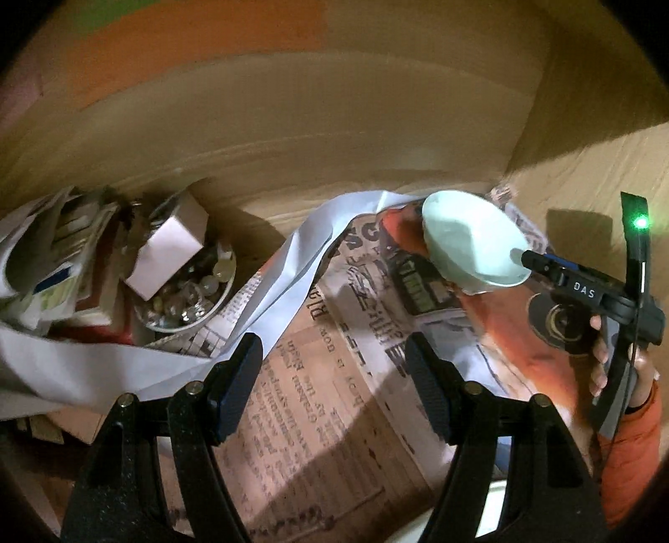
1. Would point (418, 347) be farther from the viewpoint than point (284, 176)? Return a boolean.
false
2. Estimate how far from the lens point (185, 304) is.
approximately 17.0 centimeters
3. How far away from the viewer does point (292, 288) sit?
approximately 22.3 centimeters
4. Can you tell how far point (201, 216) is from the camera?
approximately 19.8 centimeters
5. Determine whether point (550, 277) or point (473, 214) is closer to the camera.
point (550, 277)
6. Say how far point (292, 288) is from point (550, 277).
approximately 24.2 centimeters
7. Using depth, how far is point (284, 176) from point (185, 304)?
approximately 14.1 centimeters
